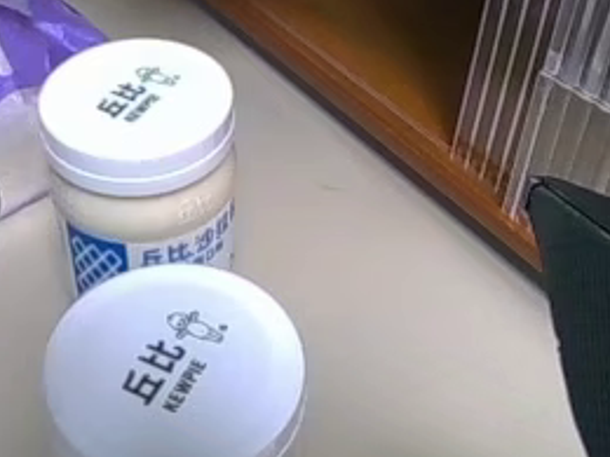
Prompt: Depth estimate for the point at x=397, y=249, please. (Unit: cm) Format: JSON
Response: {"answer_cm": 33}

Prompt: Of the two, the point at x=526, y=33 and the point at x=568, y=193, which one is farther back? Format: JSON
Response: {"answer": "point at x=526, y=33"}

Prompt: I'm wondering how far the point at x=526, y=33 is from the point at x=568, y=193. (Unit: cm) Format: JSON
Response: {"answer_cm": 17}

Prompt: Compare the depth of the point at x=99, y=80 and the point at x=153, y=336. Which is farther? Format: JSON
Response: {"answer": "point at x=99, y=80"}

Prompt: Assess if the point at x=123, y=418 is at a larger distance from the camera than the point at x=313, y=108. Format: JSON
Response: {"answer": false}

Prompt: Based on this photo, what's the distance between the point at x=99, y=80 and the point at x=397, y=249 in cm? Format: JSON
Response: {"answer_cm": 13}

